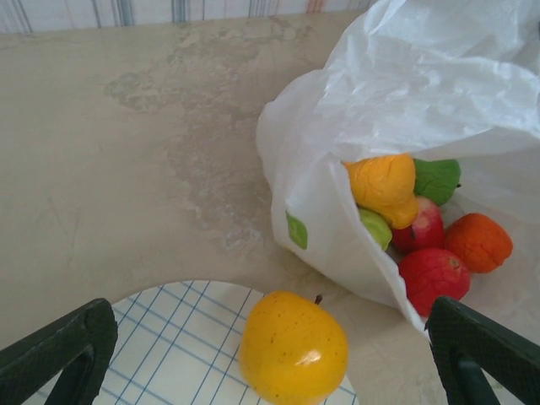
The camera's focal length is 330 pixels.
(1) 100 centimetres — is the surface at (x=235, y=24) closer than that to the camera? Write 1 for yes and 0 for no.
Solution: 1
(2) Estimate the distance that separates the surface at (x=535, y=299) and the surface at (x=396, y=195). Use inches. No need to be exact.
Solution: 9 inches
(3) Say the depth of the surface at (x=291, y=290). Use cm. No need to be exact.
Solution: 31 centimetres
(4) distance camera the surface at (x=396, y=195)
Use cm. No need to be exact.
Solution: 29 centimetres
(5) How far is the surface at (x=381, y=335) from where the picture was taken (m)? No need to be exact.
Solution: 0.30 metres
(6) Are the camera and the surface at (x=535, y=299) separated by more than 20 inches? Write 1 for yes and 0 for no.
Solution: 0
